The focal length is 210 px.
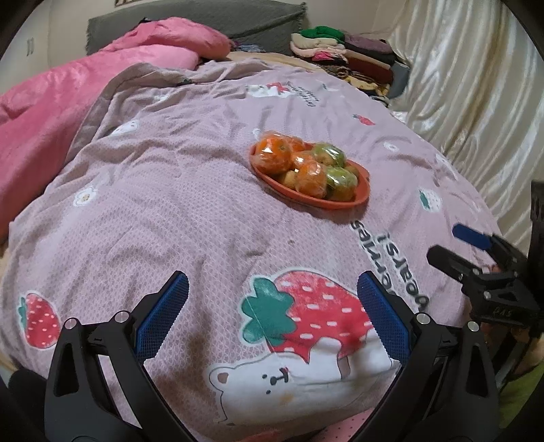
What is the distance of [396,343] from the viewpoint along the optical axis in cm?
6.2

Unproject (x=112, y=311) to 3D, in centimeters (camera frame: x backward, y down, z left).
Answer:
(-11.6, 7.3, 12.4)

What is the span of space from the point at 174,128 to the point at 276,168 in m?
0.17

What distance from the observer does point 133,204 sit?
0.18 m

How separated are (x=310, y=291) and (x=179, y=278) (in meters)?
0.11

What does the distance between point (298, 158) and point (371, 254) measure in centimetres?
13.4

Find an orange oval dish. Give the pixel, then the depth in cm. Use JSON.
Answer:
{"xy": [362, 196], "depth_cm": 23.7}

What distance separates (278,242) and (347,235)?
0.256 ft

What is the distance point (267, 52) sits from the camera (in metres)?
1.43

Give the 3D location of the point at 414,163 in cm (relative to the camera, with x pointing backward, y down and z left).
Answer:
(-34.3, -10.9, -28.9)

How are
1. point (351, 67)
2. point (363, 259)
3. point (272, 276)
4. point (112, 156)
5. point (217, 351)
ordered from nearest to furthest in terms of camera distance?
point (217, 351), point (272, 276), point (363, 259), point (112, 156), point (351, 67)

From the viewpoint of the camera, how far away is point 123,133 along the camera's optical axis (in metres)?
0.23

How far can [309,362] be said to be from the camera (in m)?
0.13

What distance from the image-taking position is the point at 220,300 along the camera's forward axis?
145mm

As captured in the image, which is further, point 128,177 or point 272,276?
point 128,177

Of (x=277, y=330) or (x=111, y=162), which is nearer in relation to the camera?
(x=277, y=330)

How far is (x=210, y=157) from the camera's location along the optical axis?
0.25 meters

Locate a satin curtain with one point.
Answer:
(476, 102)

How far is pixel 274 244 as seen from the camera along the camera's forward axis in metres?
0.19
